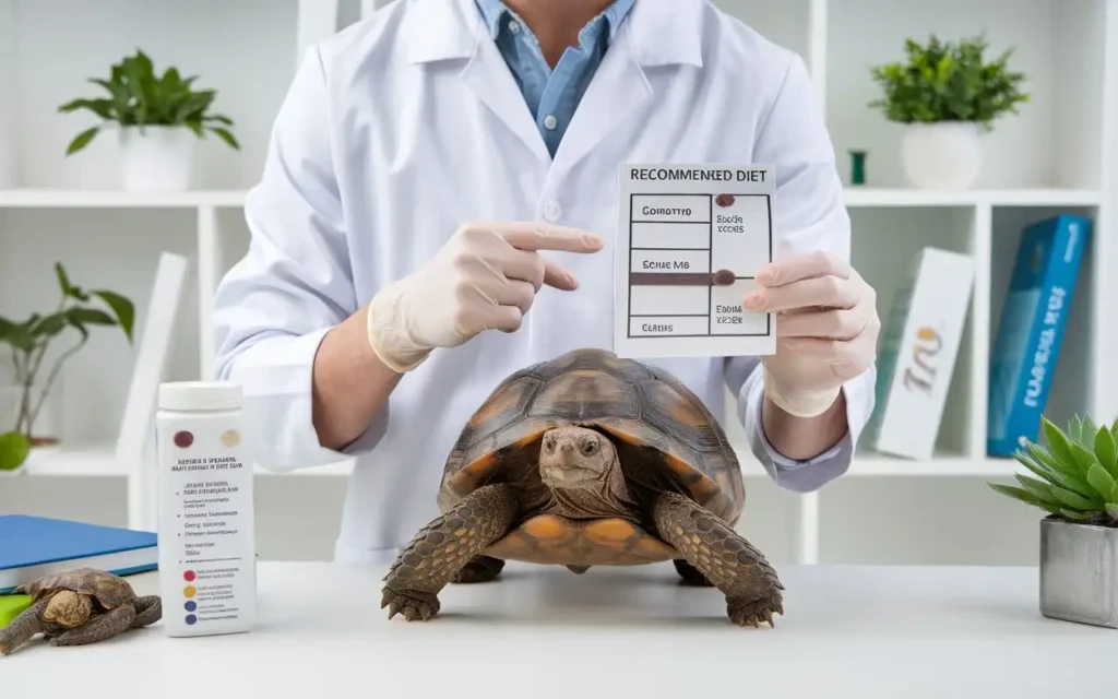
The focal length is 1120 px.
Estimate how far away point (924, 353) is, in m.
1.971
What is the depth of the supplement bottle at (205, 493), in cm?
82.7
